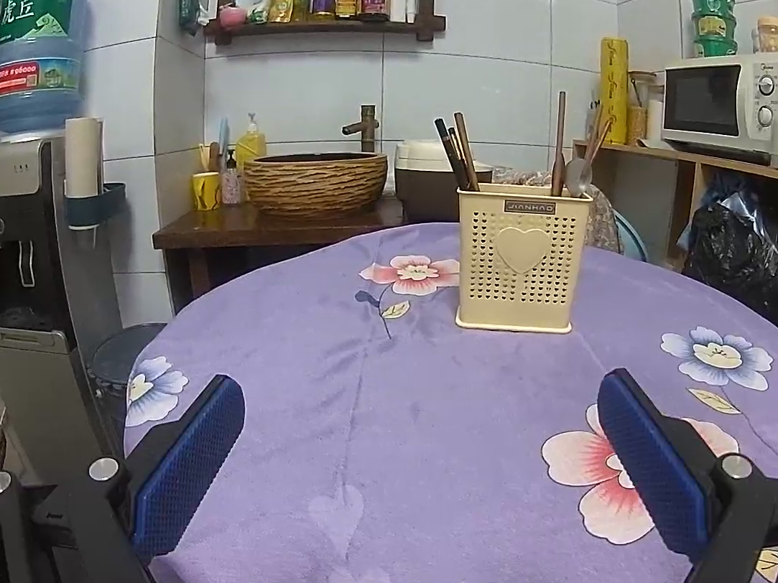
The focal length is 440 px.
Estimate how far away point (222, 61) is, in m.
1.237
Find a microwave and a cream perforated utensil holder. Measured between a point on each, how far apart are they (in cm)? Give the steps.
Microwave: at (720, 103), depth ≈ 89.1 cm
Cream perforated utensil holder: at (521, 236), depth ≈ 45.0 cm
Gap across the image ≈ 75.5 cm
Depth gap = 89.1 - 45.0 = 44.1 cm
Straight-line distance = √(gap across the image² + depth gap²) = √(75.5² + 44.1²) = 87.4 cm
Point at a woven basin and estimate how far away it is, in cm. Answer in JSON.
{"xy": [297, 184], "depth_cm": 97.5}
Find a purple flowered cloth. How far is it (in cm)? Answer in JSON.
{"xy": [421, 518], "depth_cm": 23.3}
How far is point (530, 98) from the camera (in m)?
1.449
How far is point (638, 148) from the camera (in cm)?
114.0
